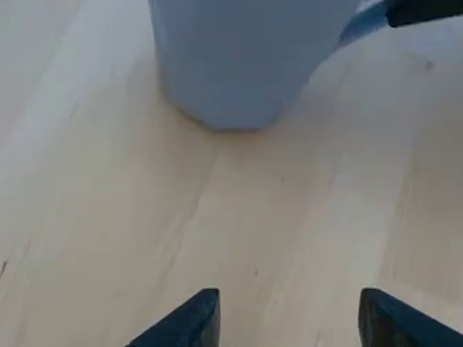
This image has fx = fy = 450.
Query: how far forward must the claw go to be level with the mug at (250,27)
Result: 7.0 cm forward.
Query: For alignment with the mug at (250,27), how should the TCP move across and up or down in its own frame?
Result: 0.9 cm left; 6.7 cm up.
